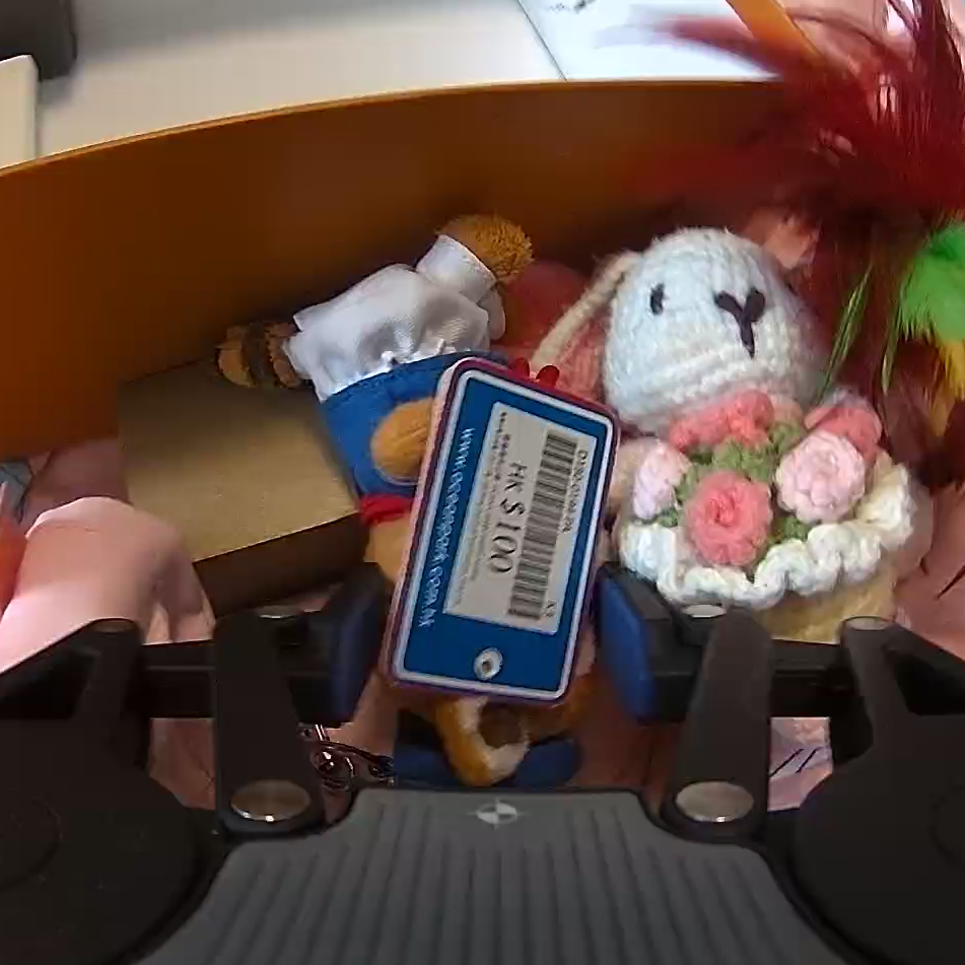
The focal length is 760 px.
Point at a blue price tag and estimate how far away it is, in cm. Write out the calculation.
Pixel: (502, 535)
Edges: (475, 693), (539, 381)
Size in the image = sqrt((539 - 475)^2 + (693 - 381)^2) = 318 px
Actual size: about 6.0 cm
Depth = focal length * actual size / size in the image = 760 * 6.0 / 318 = 14.3 cm
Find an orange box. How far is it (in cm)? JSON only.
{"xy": [15, 291], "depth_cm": 14.3}
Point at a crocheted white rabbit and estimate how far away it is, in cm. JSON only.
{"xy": [705, 332], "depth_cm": 16.2}
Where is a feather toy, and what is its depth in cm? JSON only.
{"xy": [898, 200], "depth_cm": 15.6}
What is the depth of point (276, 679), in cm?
8.4
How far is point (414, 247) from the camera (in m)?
0.189
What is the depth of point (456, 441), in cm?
13.7
